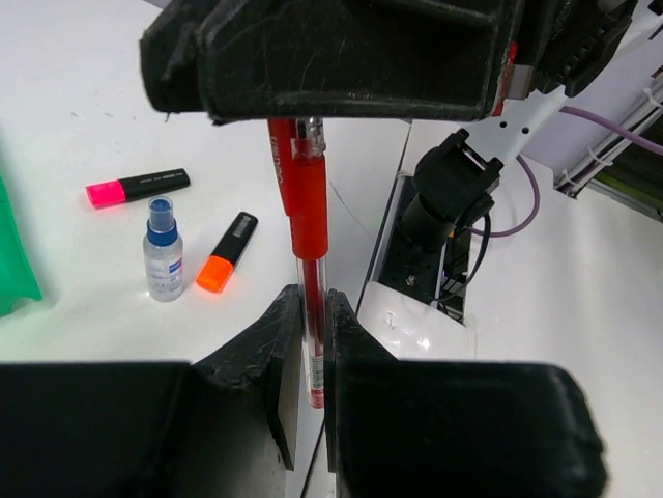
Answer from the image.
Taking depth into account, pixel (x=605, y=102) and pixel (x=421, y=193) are 0.393 metres apart.
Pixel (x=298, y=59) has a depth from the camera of 0.072 metres.
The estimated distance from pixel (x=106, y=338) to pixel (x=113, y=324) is 0.014 metres.
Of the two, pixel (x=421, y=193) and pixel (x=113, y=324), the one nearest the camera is pixel (x=113, y=324).
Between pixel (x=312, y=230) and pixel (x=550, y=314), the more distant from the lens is pixel (x=550, y=314).
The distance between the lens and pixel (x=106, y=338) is 0.356 metres.
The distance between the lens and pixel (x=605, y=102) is 0.616 metres.
